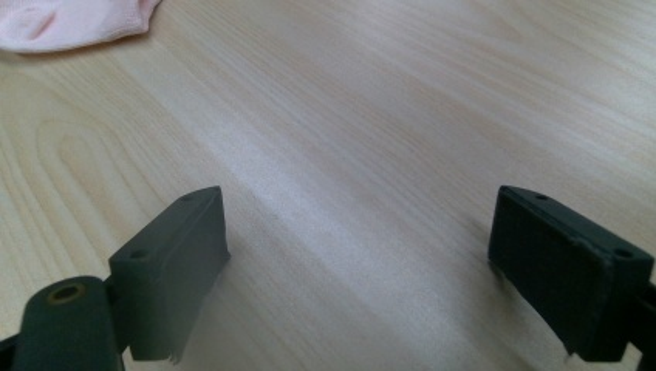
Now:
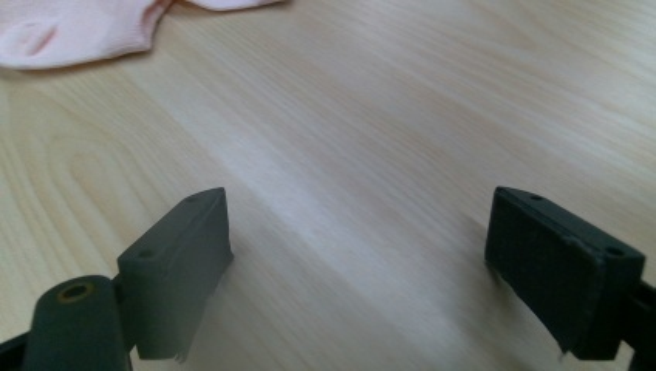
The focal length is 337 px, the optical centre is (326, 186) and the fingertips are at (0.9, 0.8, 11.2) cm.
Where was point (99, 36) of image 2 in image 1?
[97, 21]
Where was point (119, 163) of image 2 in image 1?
[107, 146]
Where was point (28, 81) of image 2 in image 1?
[21, 65]
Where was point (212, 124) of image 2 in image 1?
[199, 110]
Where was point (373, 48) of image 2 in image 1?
[360, 38]
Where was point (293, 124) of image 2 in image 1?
[278, 111]
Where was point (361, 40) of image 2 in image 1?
[348, 30]
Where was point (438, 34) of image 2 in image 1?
[427, 26]
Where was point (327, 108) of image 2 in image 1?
[312, 96]
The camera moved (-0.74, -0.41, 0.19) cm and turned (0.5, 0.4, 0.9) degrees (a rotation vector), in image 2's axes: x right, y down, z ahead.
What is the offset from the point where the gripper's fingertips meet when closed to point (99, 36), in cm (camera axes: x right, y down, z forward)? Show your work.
Same point in image 1: (97, 21)
Lens distortion: small
With the camera's turn undone = (97, 21) rotated by (-0.5, -0.4, -0.9) degrees = (92, 27)
Shift in y = 27 - 36 = -9 px, too small to triangulate
Depth by eye ≈ 15.2 cm
Right of the camera ≈ -10.4 cm
Down from the camera ≈ -6.8 cm
From the fingertips = (right, down, depth) - fingertips = (-10.4, -6.8, 15.2) - (0.9, 0.8, 11.2) = (-11.3, -7.6, 4.0) cm
Is that point where the fingertips would close? no
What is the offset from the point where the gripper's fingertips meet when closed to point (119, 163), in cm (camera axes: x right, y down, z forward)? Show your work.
Same point in image 1: (107, 146)
Lens distortion: small
With the camera's turn undone = (107, 146) rotated by (-0.5, -0.4, -0.9) degrees = (103, 152)
Shift in x = 103 - 119 = -16 px
Pixels from centre = 103 - 326 = -223 px
Depth = (focal length * move right - pixels from centre * move ahead) / shift = (337 * (-0.74) - (-223) * 0.19) / (-16) = (-249.38 - (-42.37)) / (-16) = -207.01 / (-16) = 12.9 cm
Right of the camera = (x - centre x) * depth / focal length = (119 - 326) * 12.9 / 337 = -7.9 cm
Down from the camera = (y - centre y) * depth / focal length = (163 - 186) * 12.9 / 337 = -0.9 cm
From the fingertips = (right, down, depth) - fingertips = (-7.9, -0.9, 12.9) - (0.9, 0.8, 11.2) = (-8.8, -1.7, 1.7) cm
Is that point where the fingertips would close? no
